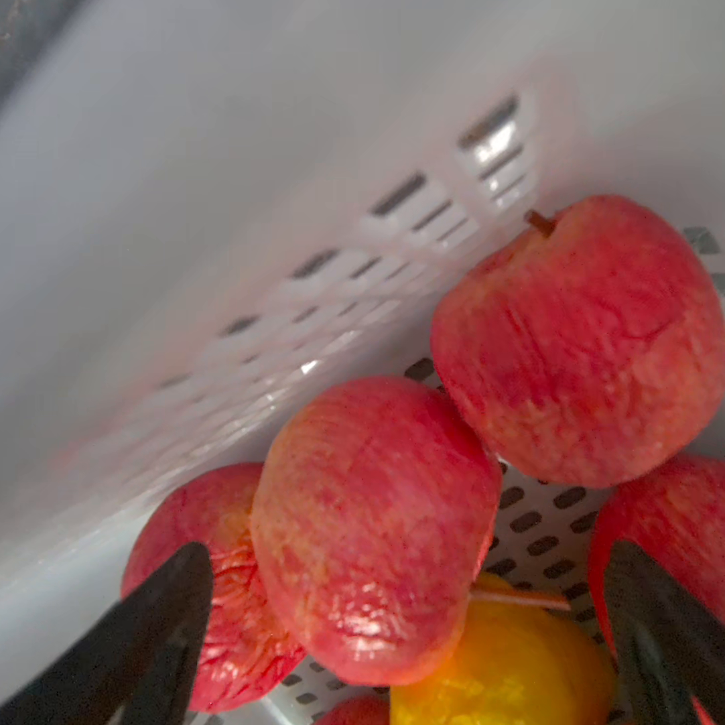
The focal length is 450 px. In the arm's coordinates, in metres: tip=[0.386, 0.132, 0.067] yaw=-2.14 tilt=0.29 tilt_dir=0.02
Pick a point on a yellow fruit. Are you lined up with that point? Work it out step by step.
Yellow fruit: pixel (528, 672)
Going straight down, the gripper lands at: (402, 567)
Offset right in the picture ≈ 0.029 m
Offset up in the picture ≈ -0.032 m
Picture right, in the arm's axes = (cos(yaw), sin(yaw)) = (cos(-2.14), sin(-2.14)) = (-0.539, -0.842)
Picture up, in the arm's axes = (-sin(yaw), cos(yaw)) = (0.842, -0.539)
Move = offset right · picture right + offset up · picture up = 0.029 · (-0.539, -0.842) + (-0.032) · (0.842, -0.539) = (-0.043, -0.007) m
New position = tip + move = (0.386, 0.132) + (-0.043, -0.007) = (0.343, 0.125) m
Length of the move = √((-0.043)² + (-0.007)²) = 0.044 m
Lined up (within 0.02 m)? 0.044 ≥ 0.02, so no
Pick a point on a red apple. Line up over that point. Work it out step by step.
Red apple: pixel (577, 334)
Going straight down, the gripper lands at: (402, 567)
Offset right in the picture ≈ 0.029 m
Offset up in the picture ≈ 0.051 m
Picture right, in the arm's axes = (cos(yaw), sin(yaw)) = (cos(-2.14), sin(-2.14)) = (-0.539, -0.842)
Picture up, in the arm's axes = (-sin(yaw), cos(yaw)) = (0.842, -0.539)
Move = offset right · picture right + offset up · picture up = 0.029 · (-0.539, -0.842) + 0.051 · (0.842, -0.539) = (0.027, -0.052) m
New position = tip + move = (0.386, 0.132) + (0.027, -0.052) = (0.413, 0.080) m
Length of the move = √(0.027² + (-0.052)²) = 0.059 m
Lined up to begin with (within 0.02 m)? 0.059 ≥ 0.02, so no
